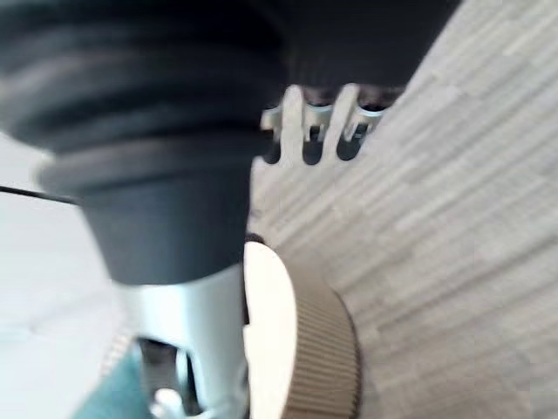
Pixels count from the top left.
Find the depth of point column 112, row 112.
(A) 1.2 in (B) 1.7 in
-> B
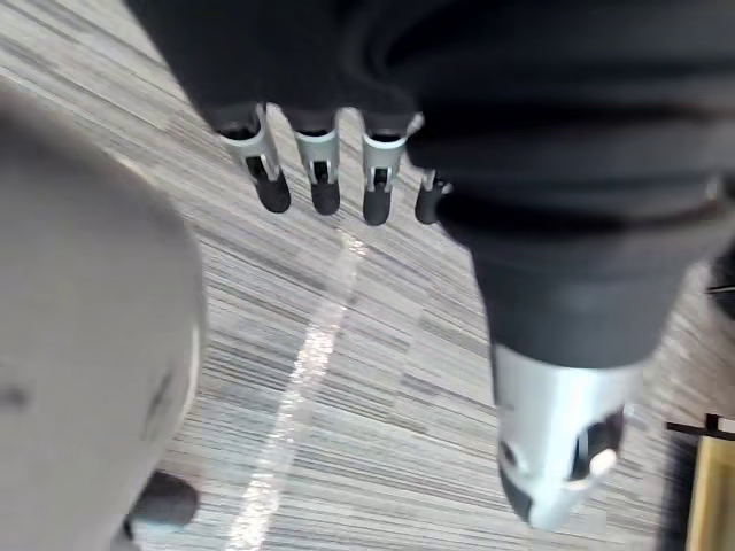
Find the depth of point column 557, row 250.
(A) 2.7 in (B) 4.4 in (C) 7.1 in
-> A
